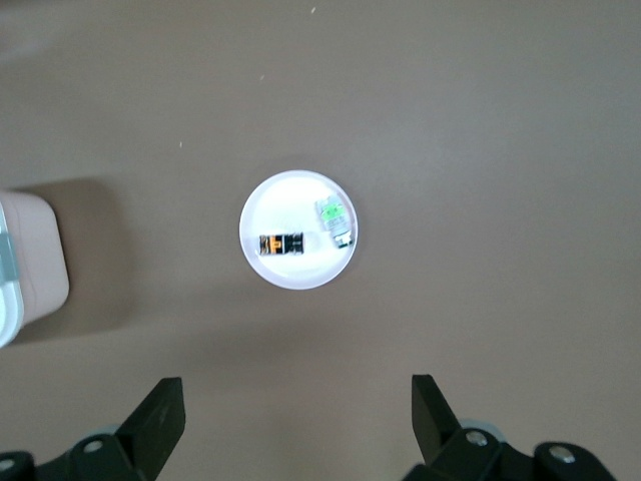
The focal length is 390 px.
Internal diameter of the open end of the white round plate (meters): 0.173 m
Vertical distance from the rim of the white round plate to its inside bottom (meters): 0.014 m
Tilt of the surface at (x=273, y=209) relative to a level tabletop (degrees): 3 degrees
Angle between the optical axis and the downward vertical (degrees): 5 degrees
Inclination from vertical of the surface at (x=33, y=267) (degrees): 10 degrees
